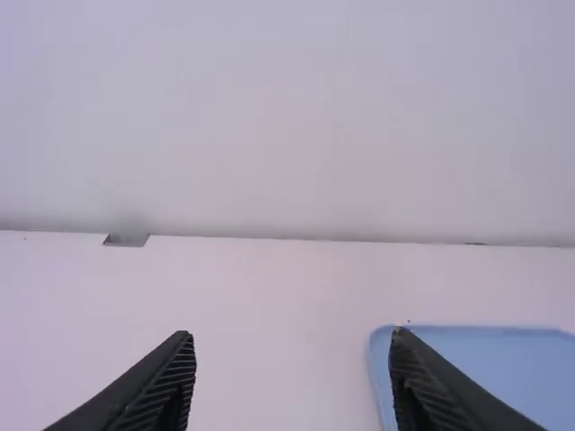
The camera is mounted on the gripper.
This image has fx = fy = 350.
Give the 3D distance separating the spot at <365, 160> and the spot at <32, 157>.
a) 149 centimetres b) 71 centimetres c) 103 centimetres d) 49 centimetres
d) 49 centimetres
closer one? the spot at <15, 147> / the spot at <208, 331>
a) the spot at <208, 331> b) the spot at <15, 147>
a) the spot at <208, 331>
How do the spot at <511, 239> and the spot at <365, 160> compare, which is closer to the camera?
a) the spot at <365, 160> b) the spot at <511, 239>
a) the spot at <365, 160>
Find the depth of the spot at <234, 351>.
a) 40 centimetres b) 25 centimetres
a) 40 centimetres
